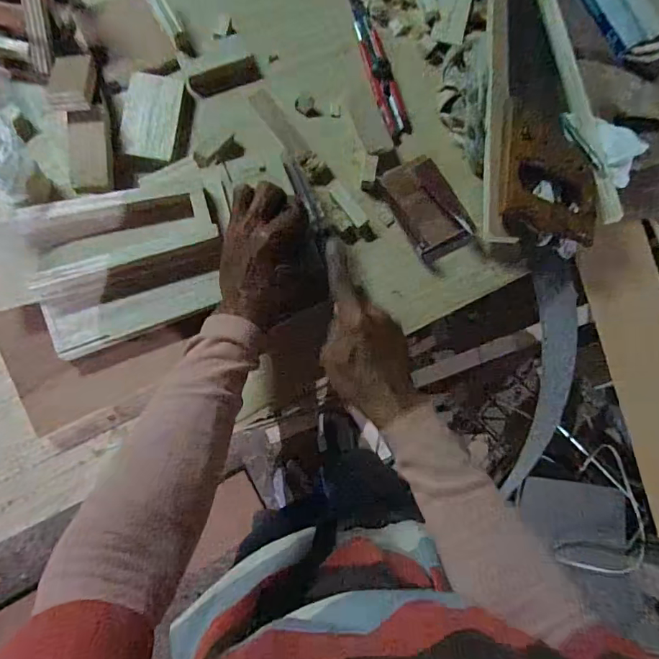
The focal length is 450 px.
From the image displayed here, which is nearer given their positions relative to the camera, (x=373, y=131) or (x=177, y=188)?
(x=177, y=188)

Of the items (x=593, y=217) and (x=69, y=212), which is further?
(x=593, y=217)

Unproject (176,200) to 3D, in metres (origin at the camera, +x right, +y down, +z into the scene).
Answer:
(-0.145, -0.124, 0.434)

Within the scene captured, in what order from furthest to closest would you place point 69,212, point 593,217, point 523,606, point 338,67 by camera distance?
point 338,67, point 593,217, point 69,212, point 523,606

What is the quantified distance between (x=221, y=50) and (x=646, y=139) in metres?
0.490

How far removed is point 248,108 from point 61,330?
0.310m

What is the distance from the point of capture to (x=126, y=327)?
43.1 cm

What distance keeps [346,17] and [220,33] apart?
0.497ft

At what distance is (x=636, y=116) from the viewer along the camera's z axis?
1.714 feet

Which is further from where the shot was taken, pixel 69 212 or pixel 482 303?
pixel 482 303

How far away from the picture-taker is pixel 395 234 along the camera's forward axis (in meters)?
0.505

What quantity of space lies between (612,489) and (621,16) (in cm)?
81.6

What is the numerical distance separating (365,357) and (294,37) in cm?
41.1

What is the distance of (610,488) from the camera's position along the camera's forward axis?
882 mm

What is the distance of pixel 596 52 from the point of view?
55.7 centimetres

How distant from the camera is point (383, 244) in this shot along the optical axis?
505 millimetres

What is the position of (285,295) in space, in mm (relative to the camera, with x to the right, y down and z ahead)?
(-40, -32, 420)

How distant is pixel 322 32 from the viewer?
1.768ft

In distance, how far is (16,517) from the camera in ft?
1.409

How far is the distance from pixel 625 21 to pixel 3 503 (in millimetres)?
875

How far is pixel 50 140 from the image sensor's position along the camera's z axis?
49.1 cm

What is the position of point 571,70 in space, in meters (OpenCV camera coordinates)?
(0.279, -0.297, 0.509)

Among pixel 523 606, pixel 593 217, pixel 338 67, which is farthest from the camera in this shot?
pixel 338 67
